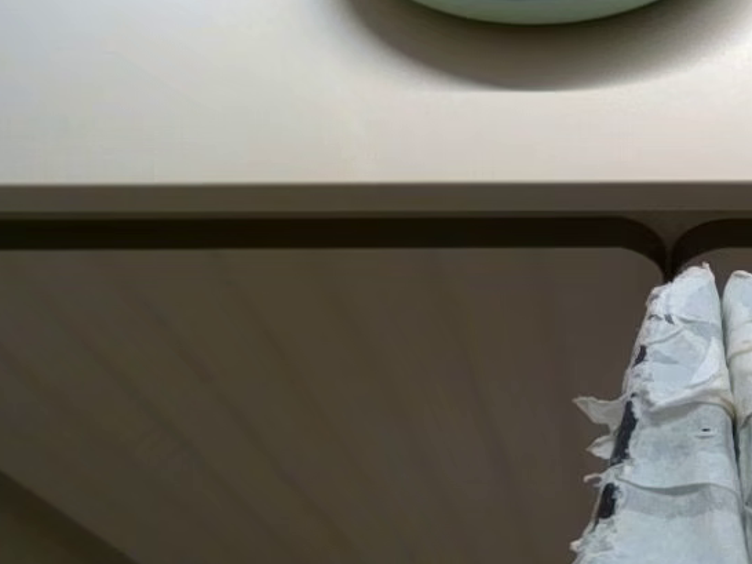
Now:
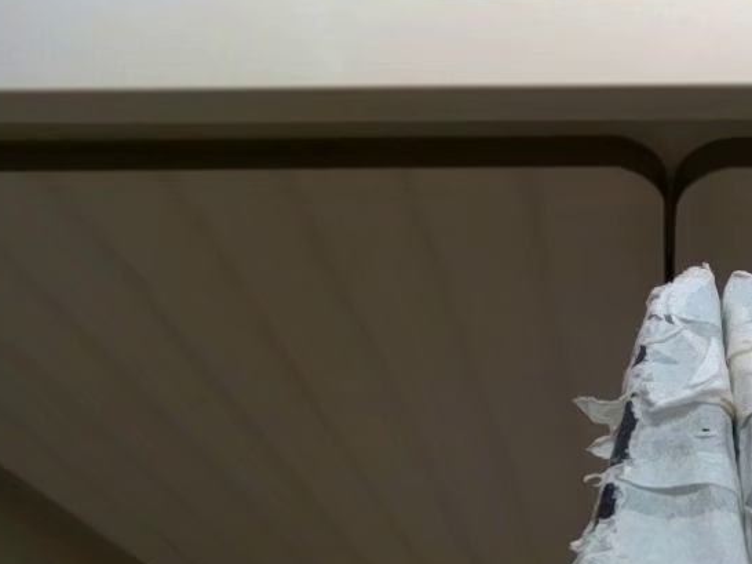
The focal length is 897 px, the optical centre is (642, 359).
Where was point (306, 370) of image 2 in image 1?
[328, 415]
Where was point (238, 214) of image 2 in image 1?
[272, 285]
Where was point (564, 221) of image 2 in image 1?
[571, 292]
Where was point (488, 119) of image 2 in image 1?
[503, 209]
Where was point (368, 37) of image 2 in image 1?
[394, 134]
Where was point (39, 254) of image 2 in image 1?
[85, 317]
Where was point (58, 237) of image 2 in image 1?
[104, 304]
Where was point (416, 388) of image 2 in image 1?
[431, 431]
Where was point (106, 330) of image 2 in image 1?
[143, 381]
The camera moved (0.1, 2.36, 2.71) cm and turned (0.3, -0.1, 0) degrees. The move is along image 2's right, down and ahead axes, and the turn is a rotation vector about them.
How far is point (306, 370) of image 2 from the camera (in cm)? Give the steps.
Match in image 1: (328, 415)
Lens distortion: small
With the camera's turn undone = (328, 415) rotated by (-0.3, 0.1, 0) degrees = (330, 420)
Shift in y = 420 - 370 = 50 px
Pixels from centre = 420 - 359 = 61 px
Depth = (focal length · move down - pixels from centre · move ahead) / shift = (897 · 2.36 - 61 · 2.71) / 50 = (2116.92 - 165.31) / 50 = 1951.61 / 50 = 39.0 cm
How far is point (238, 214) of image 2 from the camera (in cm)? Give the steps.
Match in image 1: (272, 285)
Lens distortion: small
With the camera's turn undone = (272, 285) rotated by (-0.3, 0.1, 0) degrees = (274, 290)
Shift in y = 290 - 214 = 76 px
Pixels from centre = 290 - 359 = -69 px
Depth = (focal length · move down - pixels from centre · move ahead) / shift = (897 · 2.36 - (-69) · 2.71) / 76 = (2116.92 - (-186.99)) / 76 = 2303.91 / 76 = 30.3 cm
